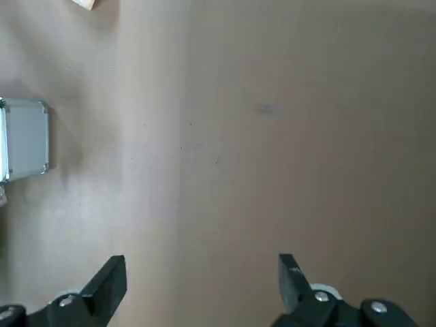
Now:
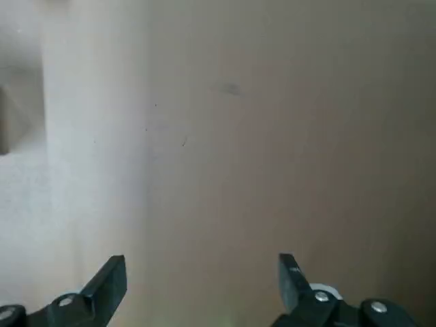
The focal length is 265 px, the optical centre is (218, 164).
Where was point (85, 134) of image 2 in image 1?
[124, 152]
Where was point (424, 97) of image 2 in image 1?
out of view
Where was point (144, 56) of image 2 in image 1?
[181, 79]
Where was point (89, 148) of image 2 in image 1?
[127, 165]
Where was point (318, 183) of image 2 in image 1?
[353, 204]
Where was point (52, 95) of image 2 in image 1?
[97, 117]
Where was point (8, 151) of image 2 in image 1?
[56, 166]
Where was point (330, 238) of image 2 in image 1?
[367, 262]
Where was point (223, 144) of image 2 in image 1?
[254, 163]
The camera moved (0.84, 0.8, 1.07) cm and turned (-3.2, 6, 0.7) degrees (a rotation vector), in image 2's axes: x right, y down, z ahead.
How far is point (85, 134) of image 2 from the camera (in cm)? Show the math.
In image 1: (124, 152)
Lens distortion: small
Without the rotation = (124, 152) rotated by (3.2, -6, -0.7) degrees = (91, 138)
Disparity in x = 91 - 85 = 6 px, too small to triangulate
Depth ≈ 56.4 cm
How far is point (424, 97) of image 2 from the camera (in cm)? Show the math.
In image 1: out of view, so can't triangulate
Depth ≈ 56.8 cm
